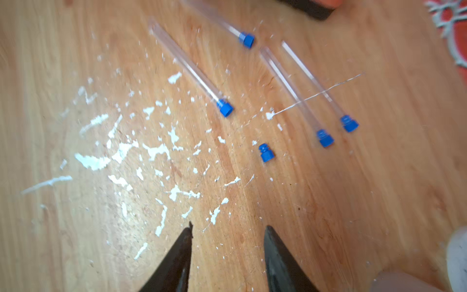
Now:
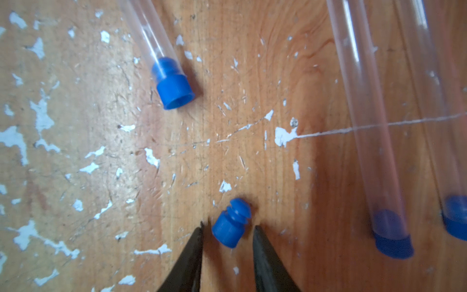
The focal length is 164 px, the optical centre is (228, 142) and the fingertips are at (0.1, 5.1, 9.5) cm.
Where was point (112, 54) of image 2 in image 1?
[196, 104]
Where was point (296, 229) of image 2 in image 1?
[289, 151]
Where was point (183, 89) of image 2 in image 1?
[230, 107]
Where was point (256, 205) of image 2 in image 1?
[269, 146]
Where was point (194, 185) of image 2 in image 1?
[241, 145]
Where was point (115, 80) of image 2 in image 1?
[199, 113]
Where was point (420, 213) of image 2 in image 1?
[335, 129]
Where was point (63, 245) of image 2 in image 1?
[192, 192]
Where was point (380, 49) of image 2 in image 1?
[291, 75]
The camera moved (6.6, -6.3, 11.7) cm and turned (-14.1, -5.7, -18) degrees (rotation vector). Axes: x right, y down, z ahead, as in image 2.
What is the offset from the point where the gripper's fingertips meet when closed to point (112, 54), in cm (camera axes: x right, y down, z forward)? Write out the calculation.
Same point in image 1: (196, 104)
Lens distortion: small
Corrected for the turn = (196, 104) rotated by (14.1, 5.7, 18) degrees = (231, 53)
Disparity in x = 231 - 112 = 119 px
Pixels from centre = 231 - 228 = 3 px
Depth = (focal length · move right - pixels from centre · move ahead) / disparity = (164 · 6.6 - 3 · 11.7) / 119 = (1082.4 - 35.1) / 119 = 1047.3 / 119 = 8.8 cm
Right of the camera ≈ -6.2 cm
Down from the camera ≈ -4.4 cm
From the fingertips = (right, down, depth) - fingertips = (-6.2, -4.4, 8.8) - (0.1, 5.1, 9.5) = (-6.3, -9.5, -0.7) cm
Between the fingers? no
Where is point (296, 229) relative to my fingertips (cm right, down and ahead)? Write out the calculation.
Same point in image 1: (289, 151)
Lens distortion: small
Corrected for the turn = (289, 151) rotated by (14.1, 5.7, 18) degrees = (309, 133)
Disparity in y = 133 - 229 = -96 px
Pixels from centre = 133 - 142 = -9 px
Depth = (focal length · move down - pixels from centre · move ahead) / disparity = (164 · (-6.3) - (-9) · 11.7) / (-96) = (-1033.2 - (-105.3)) / (-96) = -927.9 / (-96) = 9.7 cm
Right of the camera ≈ 4.0 cm
Down from the camera ≈ 4.8 cm
From the fingertips = (right, down, depth) - fingertips = (4.0, 4.8, 9.7) - (0.1, 5.1, 9.5) = (3.9, -0.3, 0.2) cm
Between the fingers? maybe
